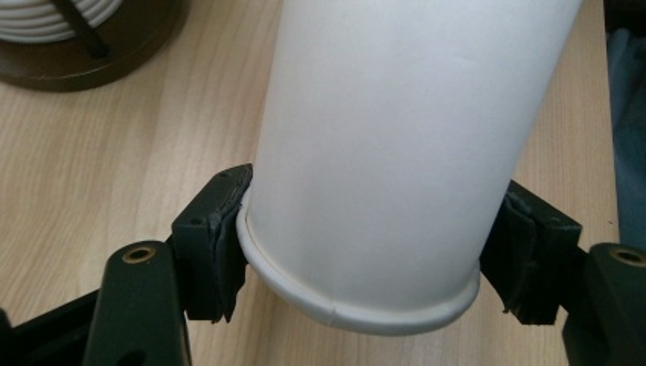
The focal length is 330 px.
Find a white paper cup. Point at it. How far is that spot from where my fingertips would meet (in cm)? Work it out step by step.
Where the fingertips would meet: pixel (352, 201), depth ≈ 11.2 cm
White paper cup: pixel (409, 83), depth ≈ 5.3 cm
Forward = object depth - fingertip depth = 5.3 - 11.2 = -5.9 cm
Right of the fingertips ≈ 0.3 cm
Down from the fingertips ≈ -2.3 cm
Total distance = sqrt(forward^2 + right^2 + down^2) = sqrt((-5.9)^2 + 0.3^2 + (-2.3)^2) = 6.3 cm
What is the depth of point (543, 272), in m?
0.07
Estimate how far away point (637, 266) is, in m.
0.06
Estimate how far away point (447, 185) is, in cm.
6.0
